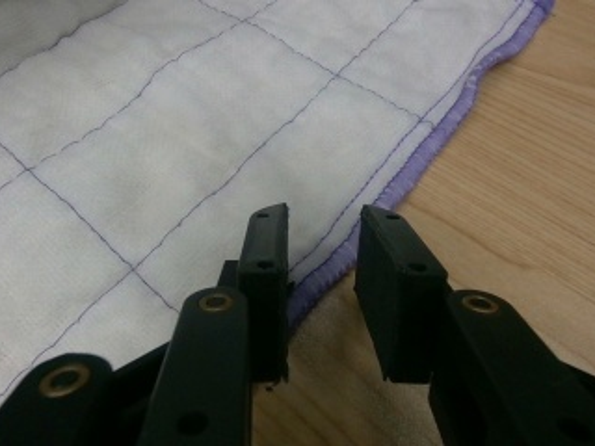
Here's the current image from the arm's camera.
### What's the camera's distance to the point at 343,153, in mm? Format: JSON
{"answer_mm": 132}

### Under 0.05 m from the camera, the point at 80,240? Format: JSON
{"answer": false}

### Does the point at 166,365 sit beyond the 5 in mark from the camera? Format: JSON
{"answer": false}

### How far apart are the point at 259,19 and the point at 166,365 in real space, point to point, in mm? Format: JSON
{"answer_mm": 149}

